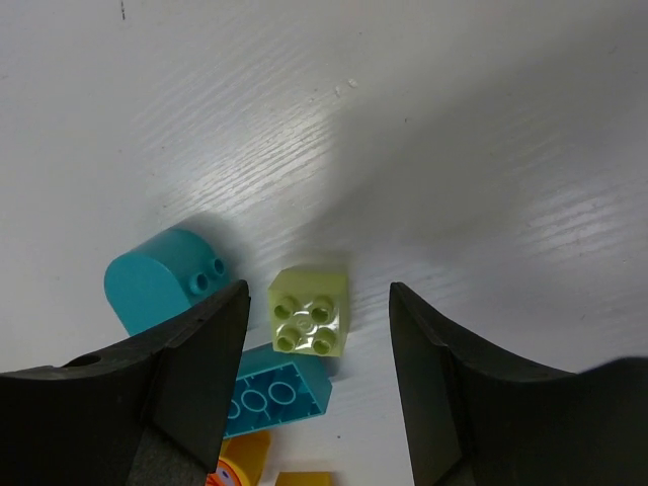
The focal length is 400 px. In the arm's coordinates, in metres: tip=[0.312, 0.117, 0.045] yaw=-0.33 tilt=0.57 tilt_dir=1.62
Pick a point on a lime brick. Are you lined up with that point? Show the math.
Lime brick: at (310, 309)
Going straight down, the gripper lands at: (335, 260)
Offset right in the picture: about -0.006 m
Offset up in the picture: about -0.014 m
Picture right, in the arm's axes = (cos(yaw), sin(yaw)) = (cos(-0.33), sin(-0.33)) = (0.946, -0.324)
Picture up, in the arm's axes = (-sin(yaw), cos(yaw)) = (0.324, 0.946)
Move = offset right * picture right + offset up * picture up = -0.006 * (0.946, -0.324) + (-0.014) * (0.324, 0.946) = (-0.010, -0.011) m
Target = tip + move = (0.312, 0.117) + (-0.010, -0.011) = (0.302, 0.106) m
Length of the move = sqrt((-0.010)^2 + (-0.011)^2) = 0.015 m
Lined up (within 0.02 m)? 0.015 < 0.02, so yes
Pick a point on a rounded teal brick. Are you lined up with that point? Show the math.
Rounded teal brick: at (162, 289)
Going straight down, the gripper lands at: (335, 260)
Offset right in the picture: about -0.065 m
Offset up in the picture: about -0.005 m
Picture right, in the arm's axes = (cos(yaw), sin(yaw)) = (cos(-0.33), sin(-0.33)) = (0.946, -0.324)
Picture up, in the arm's axes = (-sin(yaw), cos(yaw)) = (0.324, 0.946)
Move = offset right * picture right + offset up * picture up = -0.065 * (0.946, -0.324) + (-0.005) * (0.324, 0.946) = (-0.063, 0.016) m
Target = tip + move = (0.312, 0.117) + (-0.063, 0.016) = (0.249, 0.133) m
Length of the move = sqrt((-0.063)^2 + 0.016^2) = 0.065 m
Lined up (within 0.02 m)? 0.065 >= 0.02, so no
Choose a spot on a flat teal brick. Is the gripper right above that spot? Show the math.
Flat teal brick: at (278, 390)
Going straight down, the gripper lands at: (335, 260)
Offset right in the picture: about -0.023 m
Offset up in the picture: about -0.061 m
Picture right, in the arm's axes = (cos(yaw), sin(yaw)) = (cos(-0.33), sin(-0.33)) = (0.946, -0.324)
Picture up, in the arm's axes = (-sin(yaw), cos(yaw)) = (0.324, 0.946)
Move = offset right * picture right + offset up * picture up = -0.023 * (0.946, -0.324) + (-0.061) * (0.324, 0.946) = (-0.042, -0.050) m
Target = tip + move = (0.312, 0.117) + (-0.042, -0.050) = (0.270, 0.067) m
Length of the move = sqrt((-0.042)^2 + (-0.050)^2) = 0.065 m
Lined up (within 0.02 m)? 0.065 >= 0.02, so no
